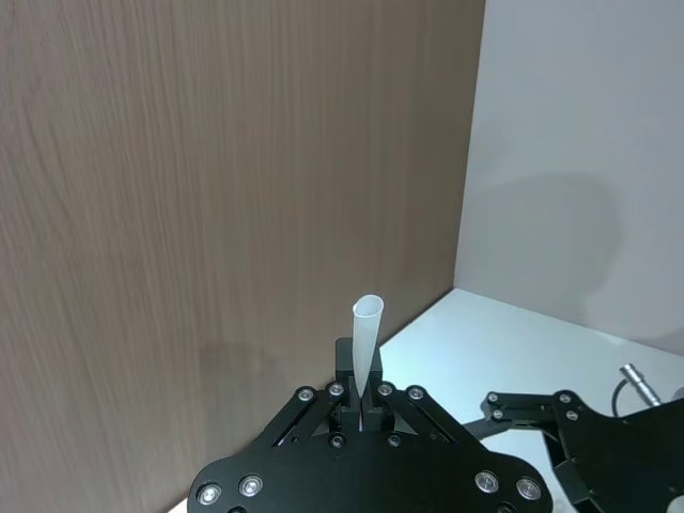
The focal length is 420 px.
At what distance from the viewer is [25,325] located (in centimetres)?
26.8

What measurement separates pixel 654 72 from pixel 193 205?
0.617 m

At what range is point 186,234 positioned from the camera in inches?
13.69

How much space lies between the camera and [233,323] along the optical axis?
16.47 inches

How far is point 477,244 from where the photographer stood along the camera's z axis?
0.816m

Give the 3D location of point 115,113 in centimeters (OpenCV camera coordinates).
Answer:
(-15.1, -9.7, 27.9)

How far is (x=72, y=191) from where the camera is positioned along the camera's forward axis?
270 millimetres

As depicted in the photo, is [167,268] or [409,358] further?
[409,358]

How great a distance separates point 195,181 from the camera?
0.341 m

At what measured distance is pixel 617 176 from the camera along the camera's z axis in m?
0.633

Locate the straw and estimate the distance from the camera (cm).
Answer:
(366, 331), 15.8 cm

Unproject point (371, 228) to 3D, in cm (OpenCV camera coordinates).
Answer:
(4.2, -4.2, 57.9)

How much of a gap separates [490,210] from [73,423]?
698 mm

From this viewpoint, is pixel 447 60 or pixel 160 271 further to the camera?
pixel 447 60

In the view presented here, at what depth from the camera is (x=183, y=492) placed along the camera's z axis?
1.388ft

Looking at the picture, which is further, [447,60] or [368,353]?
[447,60]

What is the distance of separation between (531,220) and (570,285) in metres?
0.133

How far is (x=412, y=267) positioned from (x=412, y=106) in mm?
268
